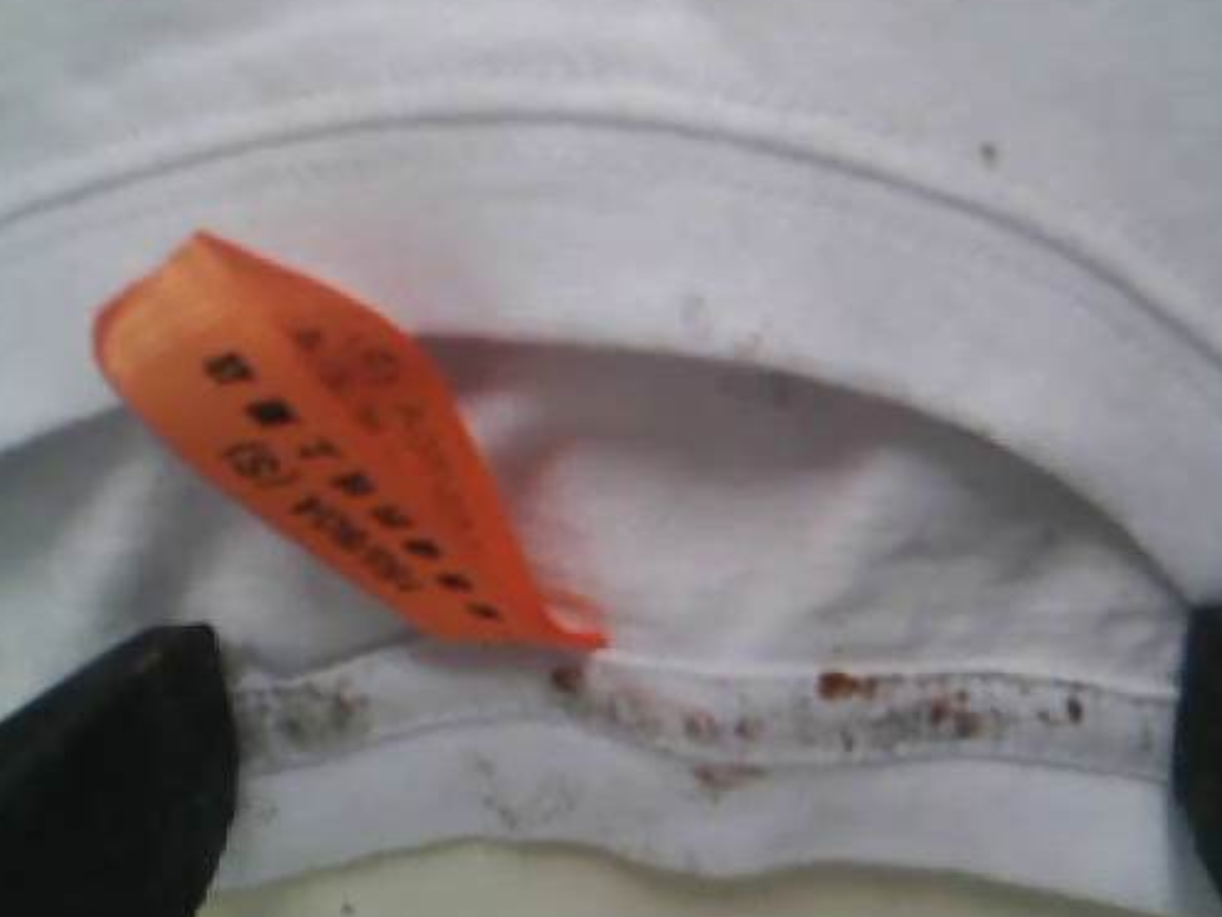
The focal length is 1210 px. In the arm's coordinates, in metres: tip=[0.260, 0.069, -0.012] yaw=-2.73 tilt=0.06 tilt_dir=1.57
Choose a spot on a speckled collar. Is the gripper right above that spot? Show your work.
Speckled collar: at (720, 708)
Where the gripper would land: (707, 704)
Gap right in the picture ≈ 0.001 m
Gap up in the picture ≈ 0.001 m
Picture right, in the arm's axes = (cos(yaw), sin(yaw)) = (cos(-2.73), sin(-2.73)) = (-0.916, -0.400)
Picture up, in the arm's axes = (-sin(yaw), cos(yaw)) = (0.400, -0.916)
Move = gap right * picture right + gap up * picture up = 0.001 * (-0.916, -0.400) + 0.001 * (0.400, -0.916) = (-0.001, -0.001) m
Target = tip + move = (0.260, 0.069) + (-0.001, -0.001) = (0.259, 0.068) m
Distance to move = sqrt((-0.001)^2 + (-0.001)^2) = 0.001 m
Lined up (within 0.02 m)? 0.001 < 0.02, so yes
